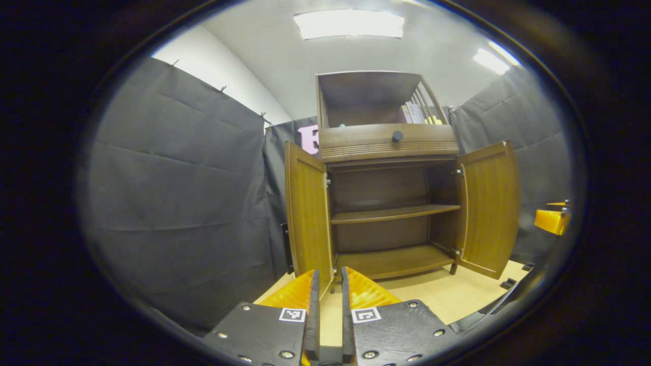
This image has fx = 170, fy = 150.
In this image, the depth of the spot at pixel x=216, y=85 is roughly 0.93 meters.
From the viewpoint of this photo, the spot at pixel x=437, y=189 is 0.71 meters away.
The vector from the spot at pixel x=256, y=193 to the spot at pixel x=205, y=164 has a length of 0.51 meters.
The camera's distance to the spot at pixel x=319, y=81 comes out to 0.75 meters.
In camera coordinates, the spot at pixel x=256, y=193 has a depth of 1.23 meters.
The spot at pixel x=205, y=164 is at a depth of 0.80 meters.
